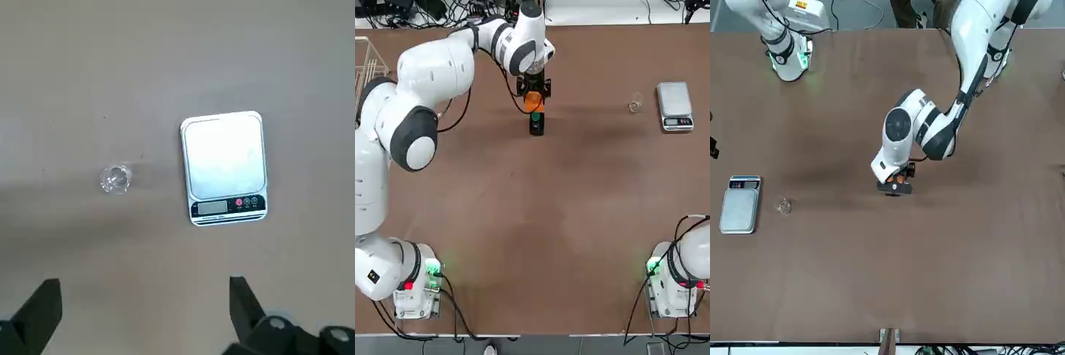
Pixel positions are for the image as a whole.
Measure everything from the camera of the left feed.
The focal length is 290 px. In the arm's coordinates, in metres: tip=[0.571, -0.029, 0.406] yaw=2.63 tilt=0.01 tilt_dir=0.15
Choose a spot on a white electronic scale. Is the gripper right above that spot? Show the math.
White electronic scale: pixel (224, 167)
Where the gripper would land: (161, 182)
Gap right in the picture ≈ 0.114 m
Gap up in the picture ≈ 0.030 m
Picture right, in the arm's axes = (cos(yaw), sin(yaw)) = (cos(2.63), sin(2.63)) = (-0.872, 0.490)
Picture up, in the arm's axes = (-sin(yaw), cos(yaw)) = (-0.490, -0.872)
Move = gap right × picture right + gap up × picture up = 0.114 × (-0.872, 0.490) + 0.030 × (-0.490, -0.872) = (-0.114, 0.030) m
New position = tip + move = (0.571, -0.029) + (-0.114, 0.030) = (0.457, 0.001) m
Distance to move = √((-0.114)² + 0.030²) = 0.118 m
Lined up (within 0.02 m)? 0.118 ≥ 0.02, so no
